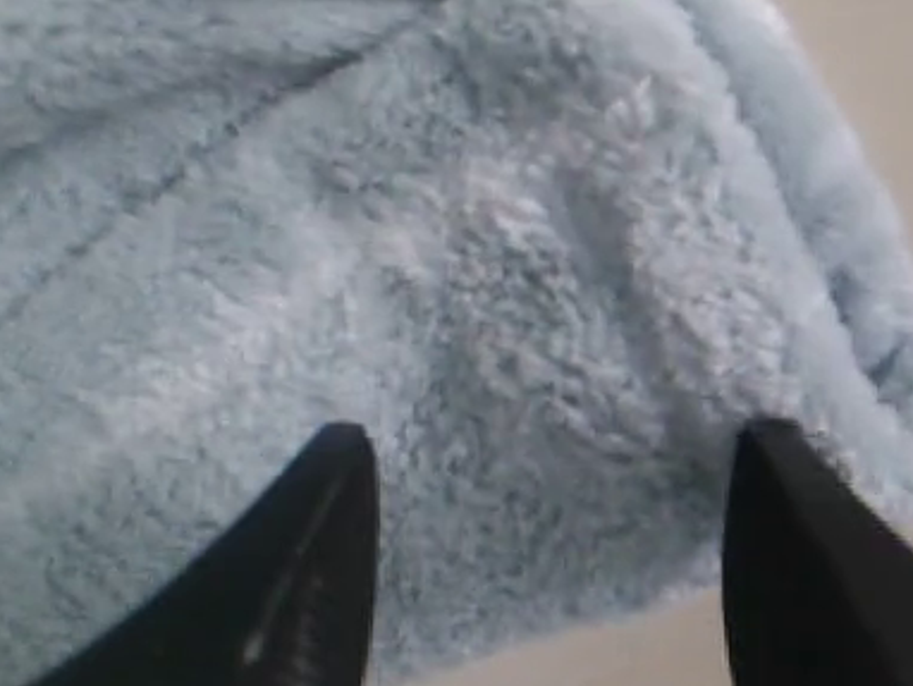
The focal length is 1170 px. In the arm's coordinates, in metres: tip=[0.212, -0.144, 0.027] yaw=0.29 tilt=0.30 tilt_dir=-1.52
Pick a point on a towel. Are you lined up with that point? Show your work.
Towel: at (299, 56)
Spot straight below the gripper: (566, 425)
Gap right in the picture ~ -0.030 m
Gap up in the picture ~ 0.036 m
Picture right, in the arm's axes = (cos(yaw), sin(yaw)) = (cos(0.29), sin(0.29)) = (0.958, 0.286)
Picture up, in the arm's axes = (-sin(yaw), cos(yaw)) = (-0.286, 0.958)
Move = gap right * picture right + gap up * picture up = -0.030 * (0.958, 0.286) + 0.036 * (-0.286, 0.958) = (-0.039, 0.026) m
Goal = tip + move = (0.212, -0.144) + (-0.039, 0.026) = (0.173, -0.118) m
Distance to move = sqrt((-0.039)**2 + 0.026**2) = 0.047 m
Lined up (within 0.02 m)? 0.047 >= 0.02, so no
